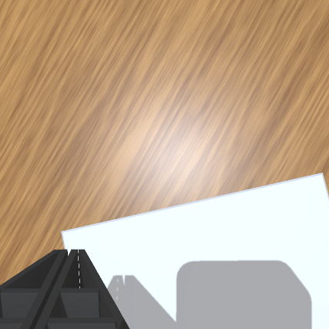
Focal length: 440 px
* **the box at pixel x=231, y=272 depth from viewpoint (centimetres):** 18.9
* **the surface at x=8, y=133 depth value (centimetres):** 26.2
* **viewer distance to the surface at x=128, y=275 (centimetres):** 19.2
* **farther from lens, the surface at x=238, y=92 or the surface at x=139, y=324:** surface at x=238, y=92
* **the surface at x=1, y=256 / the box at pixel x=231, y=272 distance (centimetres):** 14.0
